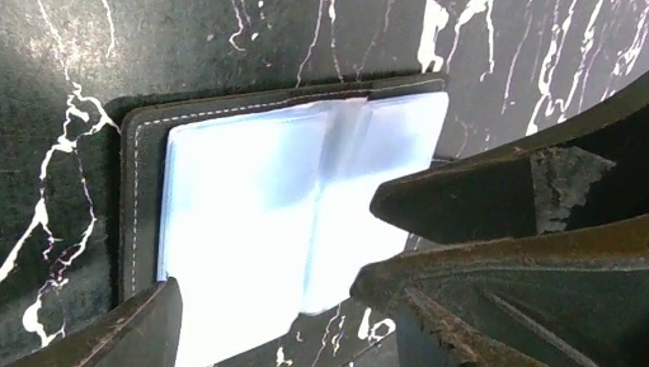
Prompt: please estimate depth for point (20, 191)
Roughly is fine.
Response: 5 inches

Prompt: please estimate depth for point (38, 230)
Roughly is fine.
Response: 5 inches

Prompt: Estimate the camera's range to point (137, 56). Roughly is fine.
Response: 5 inches

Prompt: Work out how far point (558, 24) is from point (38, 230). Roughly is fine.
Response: 12 inches

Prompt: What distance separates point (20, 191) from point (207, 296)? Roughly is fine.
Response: 3 inches

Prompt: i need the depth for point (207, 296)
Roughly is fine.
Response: 7 inches

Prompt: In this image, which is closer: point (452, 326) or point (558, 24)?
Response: point (452, 326)

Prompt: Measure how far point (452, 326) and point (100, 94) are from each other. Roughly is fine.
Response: 4 inches

